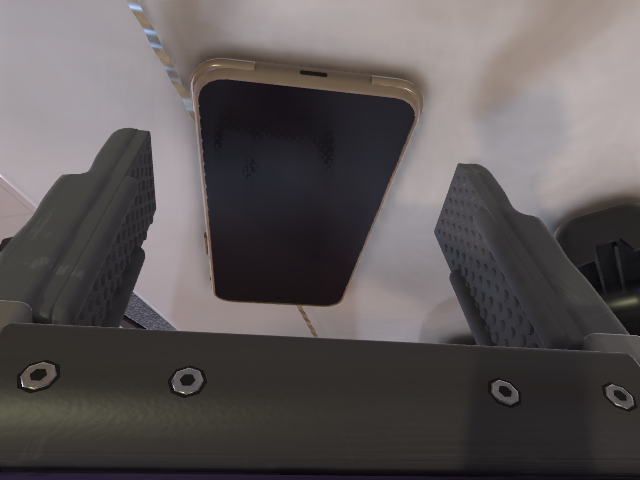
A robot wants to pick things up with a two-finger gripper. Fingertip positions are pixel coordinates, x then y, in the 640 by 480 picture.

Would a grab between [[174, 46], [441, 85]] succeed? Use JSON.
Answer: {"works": false, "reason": "slips"}

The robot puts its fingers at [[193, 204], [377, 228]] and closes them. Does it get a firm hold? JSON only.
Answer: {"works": true}

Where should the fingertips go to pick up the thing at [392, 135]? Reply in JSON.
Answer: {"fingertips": [[194, 207], [381, 222]]}

